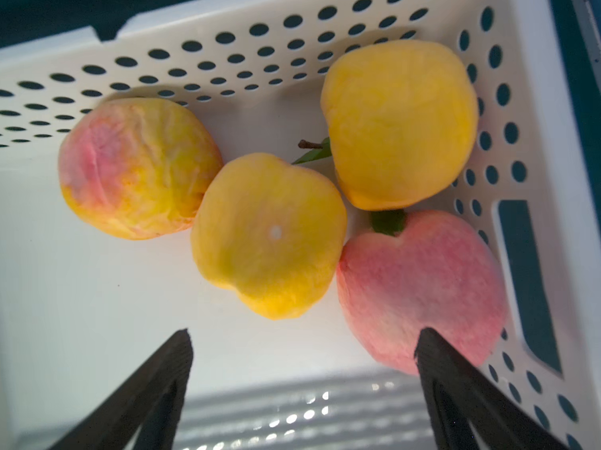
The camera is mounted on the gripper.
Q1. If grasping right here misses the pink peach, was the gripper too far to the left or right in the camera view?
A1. left

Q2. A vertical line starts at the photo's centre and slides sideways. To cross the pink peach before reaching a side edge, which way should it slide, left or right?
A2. right

